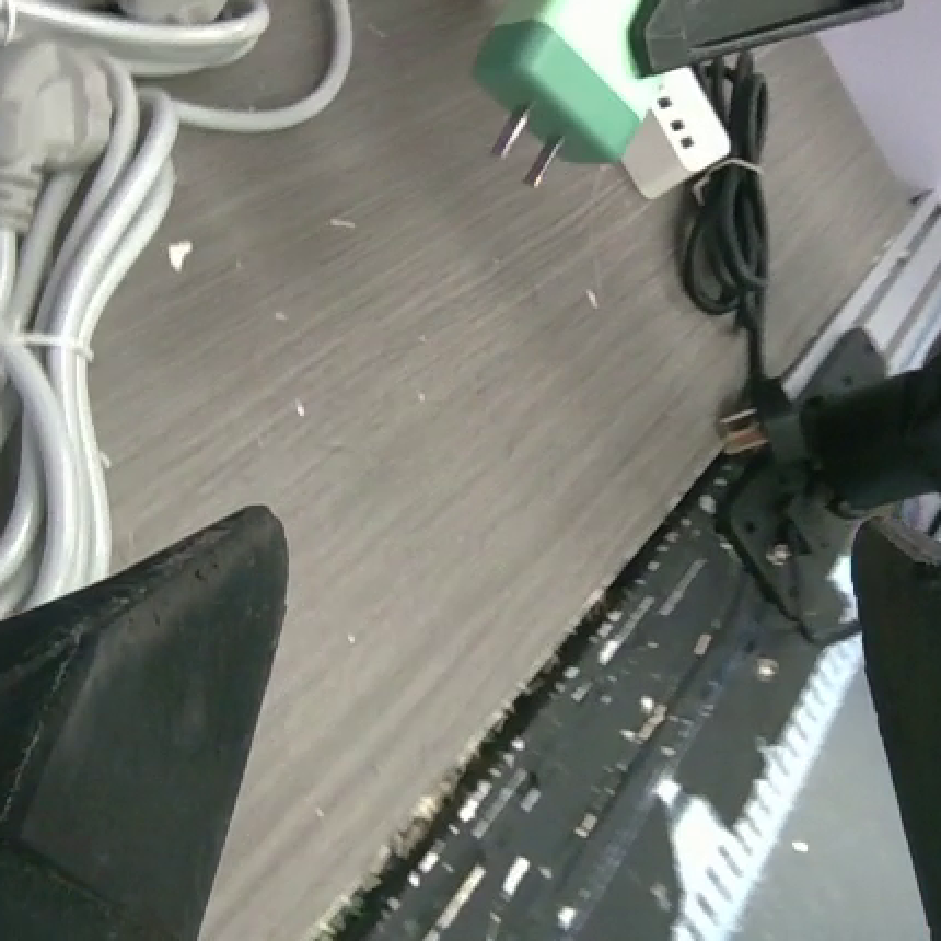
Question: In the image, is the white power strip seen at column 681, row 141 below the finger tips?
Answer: No.

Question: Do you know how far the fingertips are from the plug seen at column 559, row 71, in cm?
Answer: 13.0 cm in a straight line.

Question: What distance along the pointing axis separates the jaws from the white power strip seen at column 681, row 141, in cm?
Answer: Around 32.9 cm forward.

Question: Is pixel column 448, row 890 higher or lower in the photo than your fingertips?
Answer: In the photo, pixel column 448, row 890 appears lower than the fingertips.

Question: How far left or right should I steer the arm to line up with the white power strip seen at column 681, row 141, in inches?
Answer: For the white power strip seen at column 681, row 141: 2.1 in right.

